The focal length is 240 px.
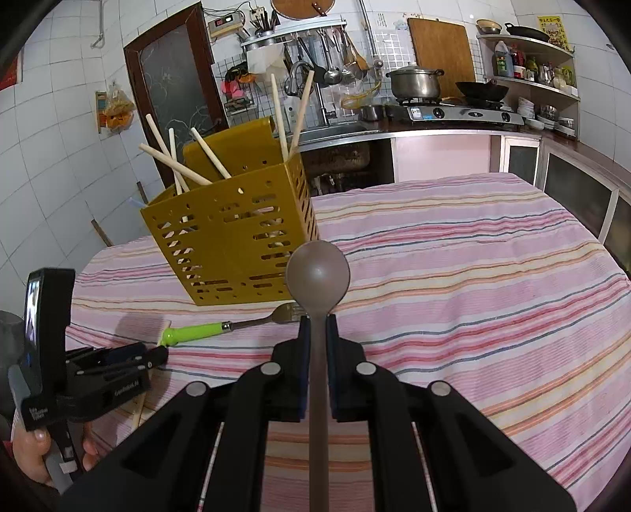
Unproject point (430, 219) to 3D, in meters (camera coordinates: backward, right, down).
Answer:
(-0.276, 0.142, -0.049)

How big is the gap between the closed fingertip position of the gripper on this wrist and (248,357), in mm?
92

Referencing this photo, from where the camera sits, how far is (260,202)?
0.573 feet

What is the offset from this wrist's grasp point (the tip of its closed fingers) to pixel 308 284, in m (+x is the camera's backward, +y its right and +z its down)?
(0.000, -0.005, -0.023)

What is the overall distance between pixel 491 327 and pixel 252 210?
21.0 cm

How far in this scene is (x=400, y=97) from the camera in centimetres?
90.4

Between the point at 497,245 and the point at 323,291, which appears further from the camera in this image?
the point at 497,245

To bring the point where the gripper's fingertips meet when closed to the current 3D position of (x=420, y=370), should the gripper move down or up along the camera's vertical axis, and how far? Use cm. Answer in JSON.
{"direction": "down", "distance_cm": 4.1}

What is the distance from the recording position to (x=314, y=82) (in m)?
1.03

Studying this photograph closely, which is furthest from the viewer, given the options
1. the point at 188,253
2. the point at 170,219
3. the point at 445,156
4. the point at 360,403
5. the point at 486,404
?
the point at 445,156

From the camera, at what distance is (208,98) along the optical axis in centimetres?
114.9

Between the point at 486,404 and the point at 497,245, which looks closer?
the point at 486,404

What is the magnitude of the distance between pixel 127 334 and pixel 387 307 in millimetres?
306

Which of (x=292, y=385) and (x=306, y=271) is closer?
(x=292, y=385)

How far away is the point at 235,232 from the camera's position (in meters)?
0.19

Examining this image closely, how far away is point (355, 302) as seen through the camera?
8.26 inches

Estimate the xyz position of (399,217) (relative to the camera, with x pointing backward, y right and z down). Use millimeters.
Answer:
(-294, 105, -53)

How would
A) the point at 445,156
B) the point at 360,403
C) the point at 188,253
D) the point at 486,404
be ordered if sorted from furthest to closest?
1. the point at 445,156
2. the point at 188,253
3. the point at 486,404
4. the point at 360,403

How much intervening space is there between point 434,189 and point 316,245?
27.5 cm

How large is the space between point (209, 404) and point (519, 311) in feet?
0.74

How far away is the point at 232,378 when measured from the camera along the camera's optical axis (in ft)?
0.56

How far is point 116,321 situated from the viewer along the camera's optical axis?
251 mm

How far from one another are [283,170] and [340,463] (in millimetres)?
196

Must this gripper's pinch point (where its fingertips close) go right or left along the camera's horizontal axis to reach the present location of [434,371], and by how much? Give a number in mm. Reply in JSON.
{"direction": "right", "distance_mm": 81}

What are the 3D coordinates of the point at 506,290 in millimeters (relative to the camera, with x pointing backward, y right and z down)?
(-170, 172, 29)

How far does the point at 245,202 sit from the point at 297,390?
5.68 inches

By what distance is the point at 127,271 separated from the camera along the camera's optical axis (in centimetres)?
35.4
